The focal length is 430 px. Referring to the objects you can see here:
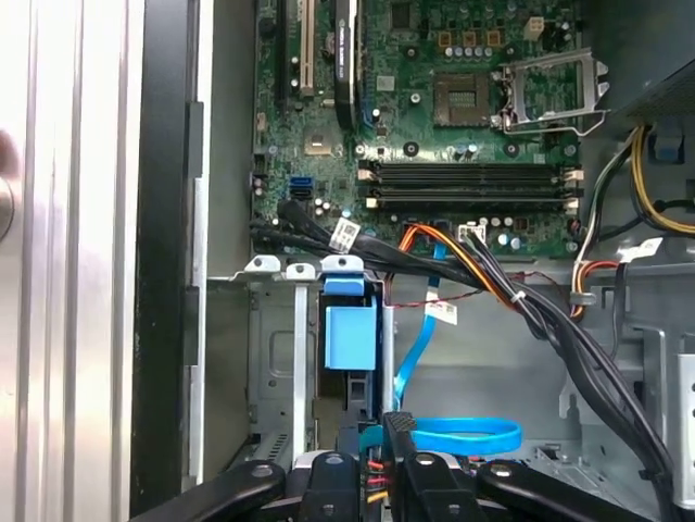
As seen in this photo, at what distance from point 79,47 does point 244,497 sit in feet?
1.346

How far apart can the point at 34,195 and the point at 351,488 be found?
0.385m

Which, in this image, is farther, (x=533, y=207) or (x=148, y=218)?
(x=533, y=207)

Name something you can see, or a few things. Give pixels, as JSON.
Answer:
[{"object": "light-blue data cable", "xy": [457, 434]}]

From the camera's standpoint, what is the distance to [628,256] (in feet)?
0.832

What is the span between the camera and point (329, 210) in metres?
0.324

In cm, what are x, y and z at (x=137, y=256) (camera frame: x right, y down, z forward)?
(-8.2, -0.4, 17.0)

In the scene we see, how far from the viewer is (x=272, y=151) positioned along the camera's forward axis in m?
0.329

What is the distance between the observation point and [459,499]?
91mm

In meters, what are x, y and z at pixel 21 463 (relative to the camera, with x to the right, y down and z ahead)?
(-0.264, 0.161, 0.348)

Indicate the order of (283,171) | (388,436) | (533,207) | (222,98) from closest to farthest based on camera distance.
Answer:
1. (388,436)
2. (222,98)
3. (533,207)
4. (283,171)

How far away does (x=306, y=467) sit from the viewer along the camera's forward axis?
113mm

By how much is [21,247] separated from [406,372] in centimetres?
33.2

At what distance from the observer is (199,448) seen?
0.173m

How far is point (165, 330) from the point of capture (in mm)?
168

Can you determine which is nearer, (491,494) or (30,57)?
(491,494)

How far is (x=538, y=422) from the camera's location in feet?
1.083

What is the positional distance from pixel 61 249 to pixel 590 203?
16.64 inches
